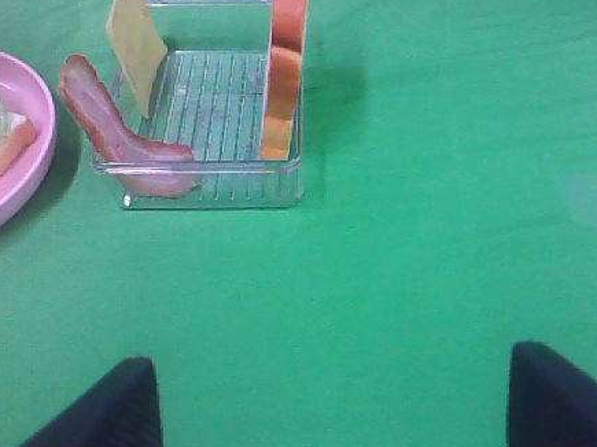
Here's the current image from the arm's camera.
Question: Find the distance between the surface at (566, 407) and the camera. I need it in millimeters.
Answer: 94 mm

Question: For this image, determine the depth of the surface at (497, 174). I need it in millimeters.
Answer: 474 mm

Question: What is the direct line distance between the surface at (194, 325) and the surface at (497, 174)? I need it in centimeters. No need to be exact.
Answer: 23 cm

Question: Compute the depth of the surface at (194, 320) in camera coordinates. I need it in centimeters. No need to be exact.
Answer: 41 cm

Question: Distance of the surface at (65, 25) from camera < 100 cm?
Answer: yes

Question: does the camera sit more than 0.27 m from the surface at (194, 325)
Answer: yes

